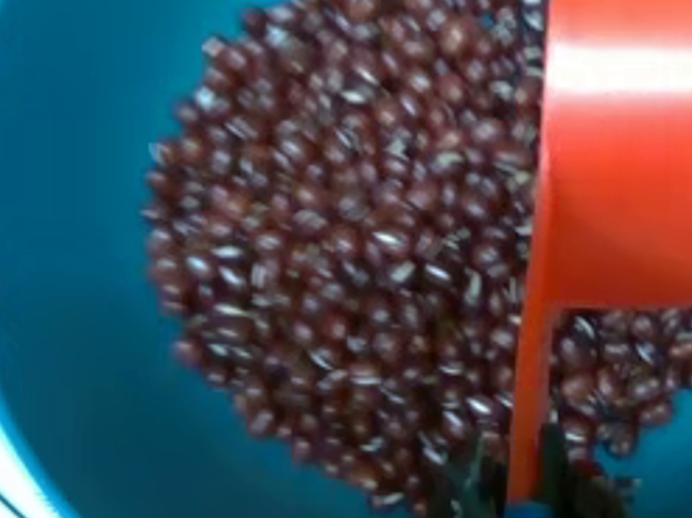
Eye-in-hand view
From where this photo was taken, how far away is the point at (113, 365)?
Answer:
~18 cm
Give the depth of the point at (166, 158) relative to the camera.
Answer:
~20 cm
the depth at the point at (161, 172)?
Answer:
~20 cm
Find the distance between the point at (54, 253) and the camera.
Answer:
~18 cm
